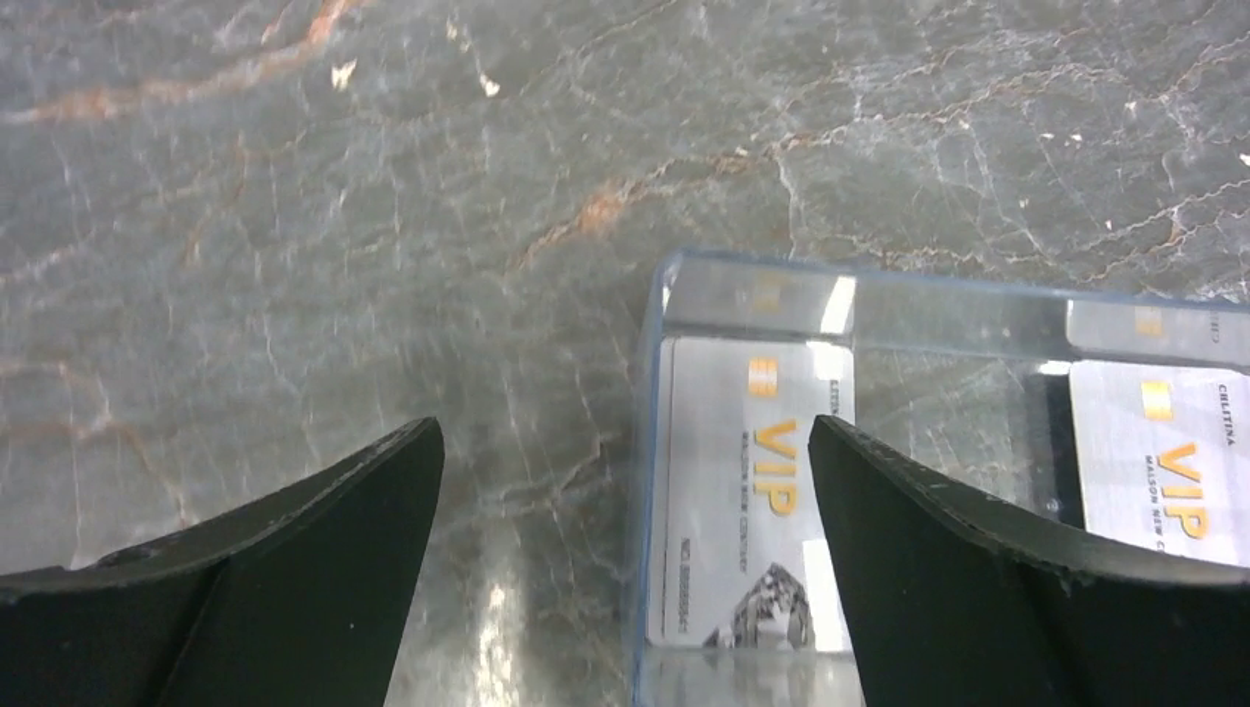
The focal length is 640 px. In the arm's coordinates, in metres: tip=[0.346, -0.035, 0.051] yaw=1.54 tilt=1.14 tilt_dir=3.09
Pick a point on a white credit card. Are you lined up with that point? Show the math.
White credit card: at (748, 567)
Where the gripper would land if lowered vertically: (622, 454)
Gap right in the image ~ 0.036 m
Gap up in the image ~ -0.032 m
Image right, in the arm's axes = (cos(yaw), sin(yaw)) = (cos(1.54), sin(1.54)) = (0.031, 1.000)
Image up, in the arm's axes = (-sin(yaw), cos(yaw)) = (-1.000, 0.031)
Move = gap right * image right + gap up * image up = 0.036 * (0.031, 1.000) + (-0.032) * (-1.000, 0.031) = (0.033, 0.035) m
Goal = tip + move = (0.346, -0.035) + (0.033, 0.035) = (0.379, 0.000) m
Distance to move = sqrt(0.033**2 + 0.035**2) = 0.048 m
Lined up (within 0.02 m)? 0.048 >= 0.02, so no
